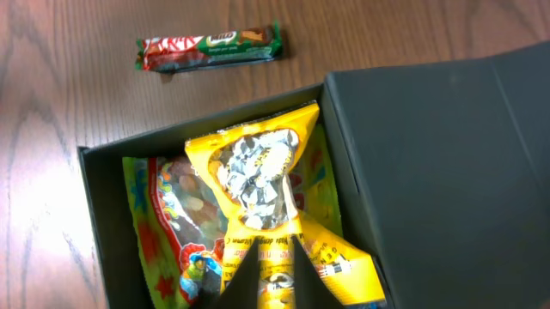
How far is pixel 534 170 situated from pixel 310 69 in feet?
0.703

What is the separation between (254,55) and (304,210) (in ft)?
0.492

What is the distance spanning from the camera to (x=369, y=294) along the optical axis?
0.548 ft

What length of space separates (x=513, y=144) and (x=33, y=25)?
19.30 inches

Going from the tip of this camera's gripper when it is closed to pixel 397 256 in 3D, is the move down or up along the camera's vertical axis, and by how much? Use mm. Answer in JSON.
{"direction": "down", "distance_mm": 30}

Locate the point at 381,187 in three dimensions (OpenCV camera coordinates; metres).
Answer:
(0.070, 0.022, 0.180)

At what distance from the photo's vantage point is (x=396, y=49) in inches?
10.44

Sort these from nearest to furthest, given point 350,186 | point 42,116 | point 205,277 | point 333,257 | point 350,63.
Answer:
1. point 333,257
2. point 350,186
3. point 205,277
4. point 350,63
5. point 42,116

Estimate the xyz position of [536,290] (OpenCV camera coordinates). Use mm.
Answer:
(198, 103, 208)

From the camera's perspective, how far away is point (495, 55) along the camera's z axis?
25.6 cm

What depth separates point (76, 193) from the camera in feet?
0.907

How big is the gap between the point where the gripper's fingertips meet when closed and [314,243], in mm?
91

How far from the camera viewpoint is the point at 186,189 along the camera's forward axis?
24.2 cm

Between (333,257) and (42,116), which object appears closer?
(333,257)

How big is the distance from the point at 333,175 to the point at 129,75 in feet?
0.745

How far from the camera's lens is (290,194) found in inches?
7.34

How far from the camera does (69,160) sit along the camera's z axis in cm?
28.1

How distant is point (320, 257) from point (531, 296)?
170mm

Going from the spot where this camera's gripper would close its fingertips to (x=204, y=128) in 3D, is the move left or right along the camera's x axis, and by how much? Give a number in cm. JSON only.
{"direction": "left", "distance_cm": 5.0}

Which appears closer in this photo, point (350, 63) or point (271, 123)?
point (271, 123)

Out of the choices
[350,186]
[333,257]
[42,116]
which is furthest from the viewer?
[42,116]

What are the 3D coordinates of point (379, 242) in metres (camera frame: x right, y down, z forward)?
(0.066, 0.055, 0.172)

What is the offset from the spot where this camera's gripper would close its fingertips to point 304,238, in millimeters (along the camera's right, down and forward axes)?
(21, 20, 85)

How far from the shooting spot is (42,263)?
0.892 ft

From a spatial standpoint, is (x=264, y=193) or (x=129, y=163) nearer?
(x=264, y=193)

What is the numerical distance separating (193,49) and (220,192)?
0.135 metres

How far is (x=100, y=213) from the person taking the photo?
0.194 m
